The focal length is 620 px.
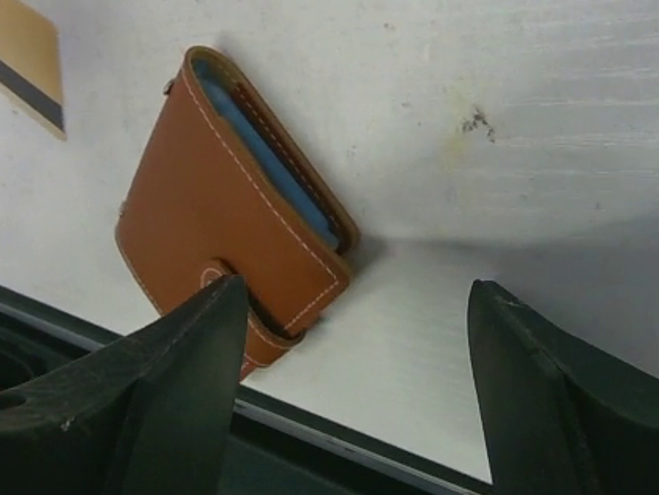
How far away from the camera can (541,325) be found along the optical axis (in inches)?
4.24

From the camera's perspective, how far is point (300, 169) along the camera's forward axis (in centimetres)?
17.3

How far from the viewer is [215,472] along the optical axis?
0.406ft

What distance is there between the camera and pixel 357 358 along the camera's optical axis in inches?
7.73

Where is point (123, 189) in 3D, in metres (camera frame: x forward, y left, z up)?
(0.255, 0.083, 0.024)

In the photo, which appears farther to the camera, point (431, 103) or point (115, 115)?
point (115, 115)

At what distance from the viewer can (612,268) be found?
0.126 metres

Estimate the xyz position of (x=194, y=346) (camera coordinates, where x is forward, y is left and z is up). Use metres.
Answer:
(0.106, 0.022, -0.016)

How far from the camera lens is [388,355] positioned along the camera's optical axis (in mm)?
186

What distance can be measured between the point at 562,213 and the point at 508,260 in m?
0.019

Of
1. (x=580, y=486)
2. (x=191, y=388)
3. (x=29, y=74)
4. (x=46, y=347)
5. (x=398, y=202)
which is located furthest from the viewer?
(x=46, y=347)

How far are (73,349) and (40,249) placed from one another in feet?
0.217

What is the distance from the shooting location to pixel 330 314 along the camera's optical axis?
19.6 centimetres

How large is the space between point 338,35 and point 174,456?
0.102 meters

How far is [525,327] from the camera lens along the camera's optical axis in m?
0.106

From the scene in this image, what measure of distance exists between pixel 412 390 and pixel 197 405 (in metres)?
0.090

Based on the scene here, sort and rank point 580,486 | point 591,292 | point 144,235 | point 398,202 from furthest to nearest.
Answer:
point 144,235
point 398,202
point 591,292
point 580,486

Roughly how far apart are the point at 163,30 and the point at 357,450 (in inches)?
6.16

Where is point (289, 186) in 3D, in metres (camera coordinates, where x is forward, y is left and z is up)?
(0.171, 0.011, 0.017)

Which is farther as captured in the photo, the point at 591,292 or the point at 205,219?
the point at 205,219

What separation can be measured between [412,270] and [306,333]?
5.7cm

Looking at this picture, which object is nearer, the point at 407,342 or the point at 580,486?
the point at 580,486

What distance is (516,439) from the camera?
0.346 ft
